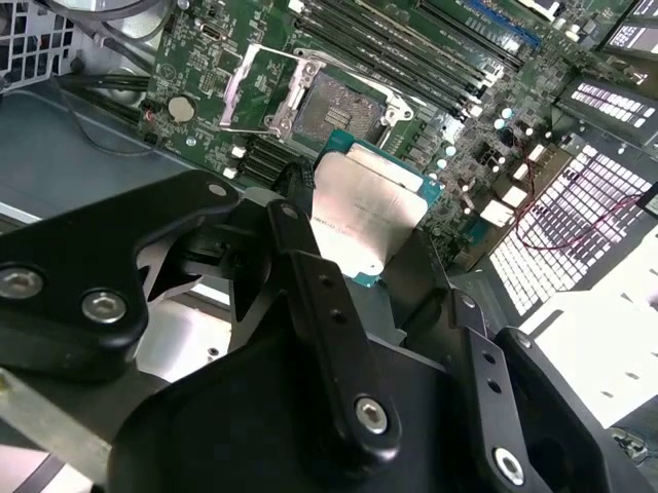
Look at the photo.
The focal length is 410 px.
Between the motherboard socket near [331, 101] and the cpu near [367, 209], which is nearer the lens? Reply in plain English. It looks like the cpu is nearer.
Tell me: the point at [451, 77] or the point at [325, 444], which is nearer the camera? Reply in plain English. The point at [325, 444].
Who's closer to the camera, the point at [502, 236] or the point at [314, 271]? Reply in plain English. I'd say the point at [314, 271].
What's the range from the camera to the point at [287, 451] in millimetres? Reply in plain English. That's 61 mm.
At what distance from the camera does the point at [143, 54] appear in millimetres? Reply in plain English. I'd say 319 mm.
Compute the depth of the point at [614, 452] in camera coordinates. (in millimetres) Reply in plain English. It's about 86 mm away.
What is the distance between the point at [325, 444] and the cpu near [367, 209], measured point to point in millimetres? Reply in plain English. 101 mm
